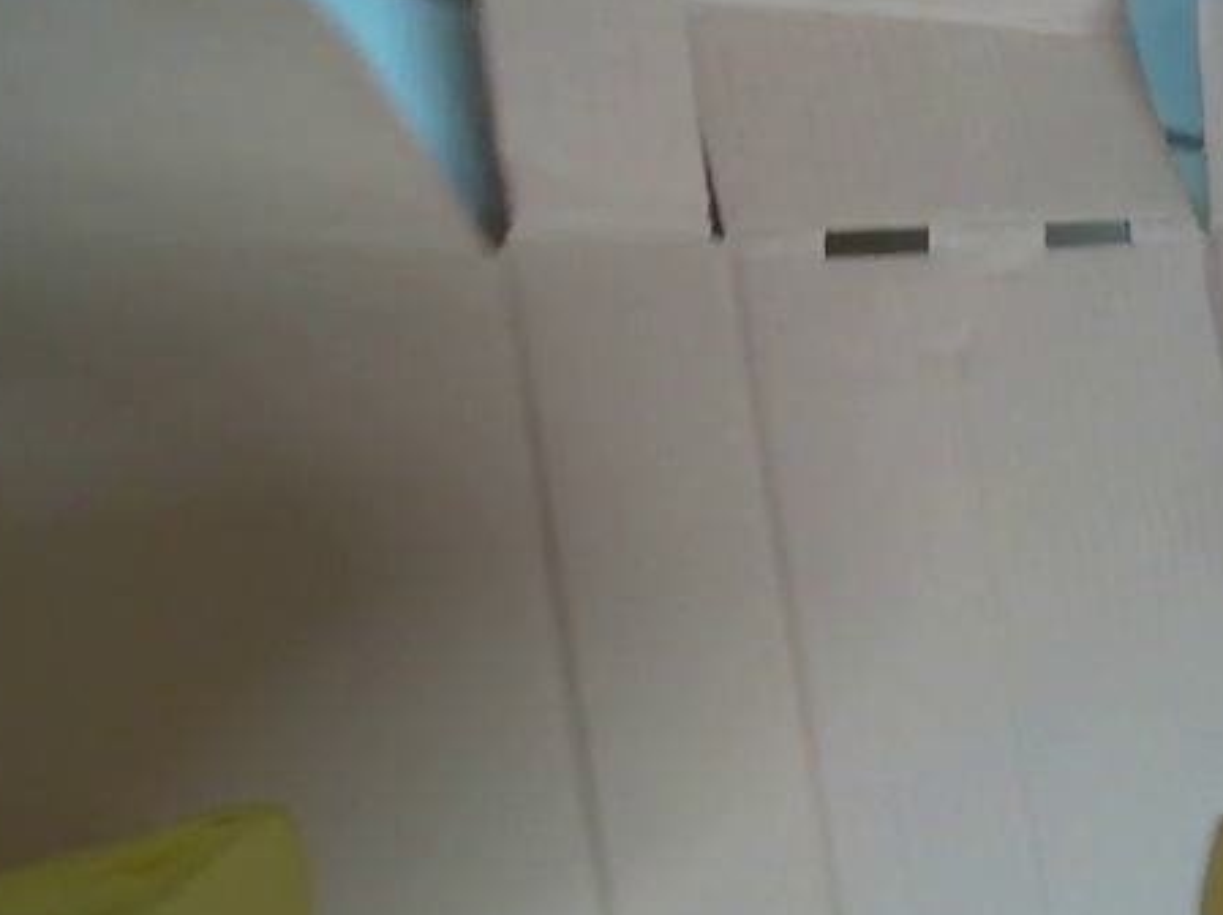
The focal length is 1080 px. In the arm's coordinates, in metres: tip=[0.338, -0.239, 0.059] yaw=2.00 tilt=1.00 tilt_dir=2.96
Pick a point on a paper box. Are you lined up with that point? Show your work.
Paper box: at (758, 644)
Going straight down, the gripper lands at: (473, 846)
Offset right in the picture ~ 0.044 m
Offset up in the picture ~ 0.028 m
Picture right, in the arm's axes = (cos(yaw), sin(yaw)) = (cos(2.00), sin(2.00)) = (-0.416, 0.909)
Picture up, in the arm's axes = (-sin(yaw), cos(yaw)) = (-0.909, -0.416)
Move = offset right * picture right + offset up * picture up = 0.044 * (-0.416, 0.909) + 0.028 * (-0.909, -0.416) = (-0.044, 0.028) m
New position = tip + move = (0.338, -0.239) + (-0.044, 0.028) = (0.294, -0.211) m
Distance to move = sqrt((-0.044)**2 + 0.028**2) = 0.052 m
Lined up (within 0.02 m)? 0.052 >= 0.02, so no
